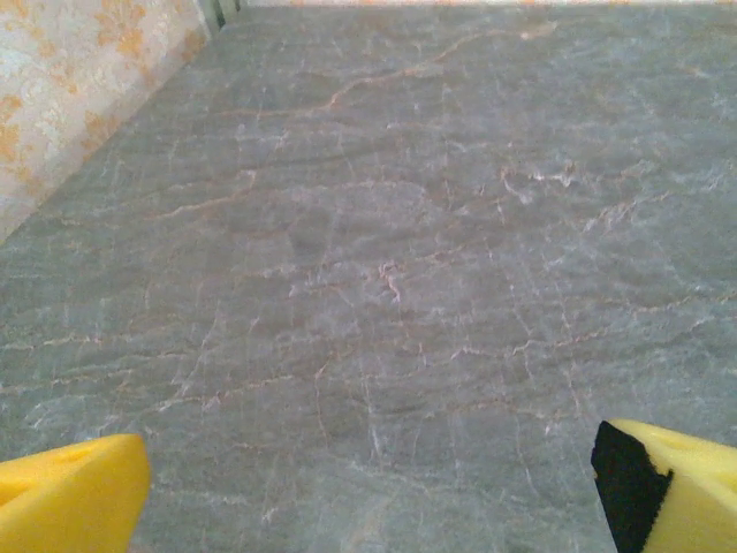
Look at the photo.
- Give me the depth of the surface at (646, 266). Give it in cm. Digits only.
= 19.8
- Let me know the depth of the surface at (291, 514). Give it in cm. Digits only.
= 15.3
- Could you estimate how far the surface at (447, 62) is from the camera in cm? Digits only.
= 32.8
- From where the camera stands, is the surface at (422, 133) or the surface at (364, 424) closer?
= surface at (364, 424)
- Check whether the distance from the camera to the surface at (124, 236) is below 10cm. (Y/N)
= N
